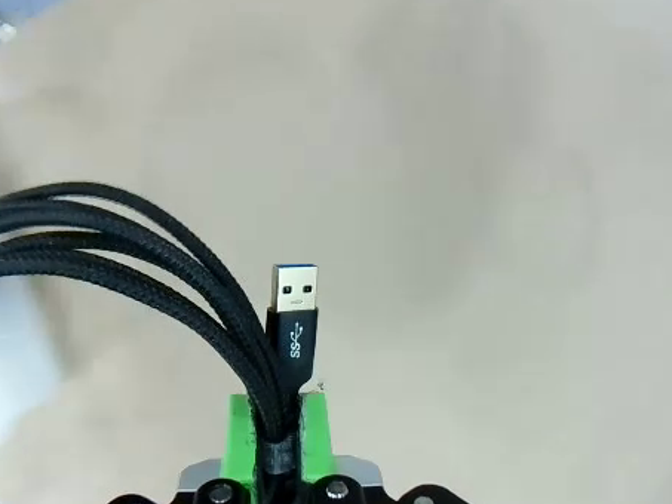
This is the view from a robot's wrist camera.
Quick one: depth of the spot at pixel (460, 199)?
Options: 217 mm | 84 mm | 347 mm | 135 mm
347 mm

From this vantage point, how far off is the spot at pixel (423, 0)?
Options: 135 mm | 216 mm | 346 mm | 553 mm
346 mm

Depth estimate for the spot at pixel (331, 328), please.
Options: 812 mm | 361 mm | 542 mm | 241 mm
361 mm

